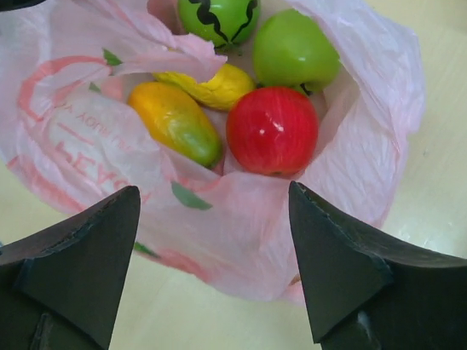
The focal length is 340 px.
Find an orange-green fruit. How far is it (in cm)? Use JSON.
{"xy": [174, 122], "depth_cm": 28.9}
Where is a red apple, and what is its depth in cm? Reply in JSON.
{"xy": [273, 129], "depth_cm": 26.7}
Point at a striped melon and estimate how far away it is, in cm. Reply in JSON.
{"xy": [217, 1], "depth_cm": 29.4}
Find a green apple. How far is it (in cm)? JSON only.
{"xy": [293, 52], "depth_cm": 28.8}
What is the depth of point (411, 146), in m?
0.303
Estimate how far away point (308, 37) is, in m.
0.286
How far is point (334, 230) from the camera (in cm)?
9.0
